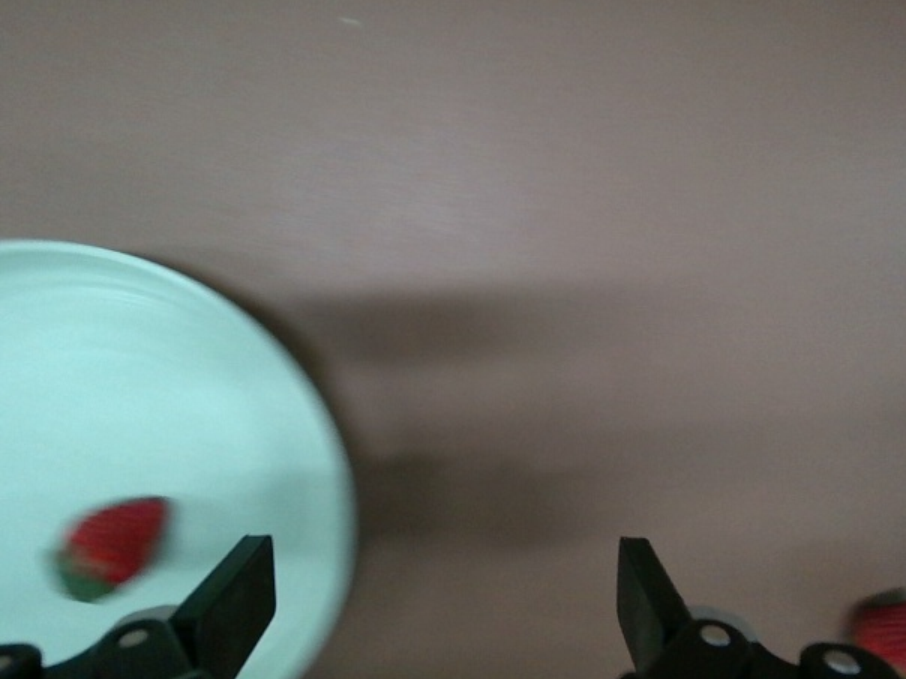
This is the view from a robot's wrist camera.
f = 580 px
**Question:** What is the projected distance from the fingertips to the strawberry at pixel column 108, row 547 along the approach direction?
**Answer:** 38 mm.

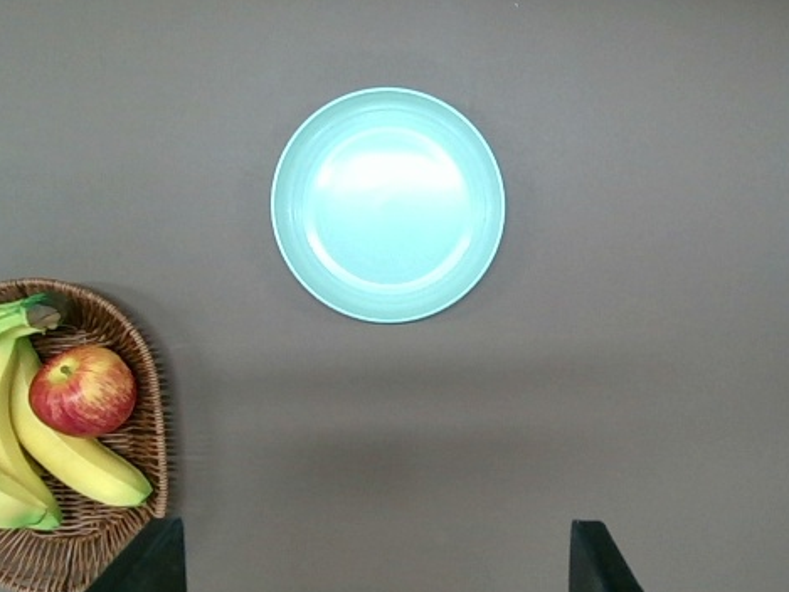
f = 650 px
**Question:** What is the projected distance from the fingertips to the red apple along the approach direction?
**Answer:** 349 mm.

